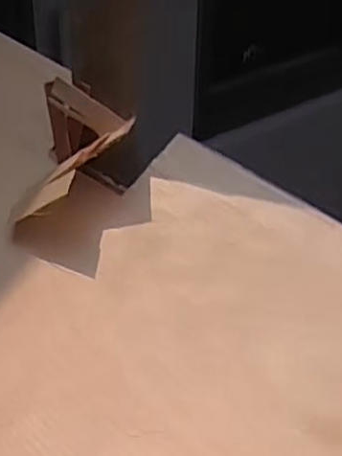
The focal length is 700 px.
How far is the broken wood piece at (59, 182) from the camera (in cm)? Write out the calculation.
Edges: (85, 92), (14, 224)
Physical span ≈ 11.8 cm
Span in pixels = √((85 - 14)² + (224 - 92)²) = 150 px
Distance = focal length · physical span / span in pixels = 700 · 11.8 / 150 = 55.1 cm
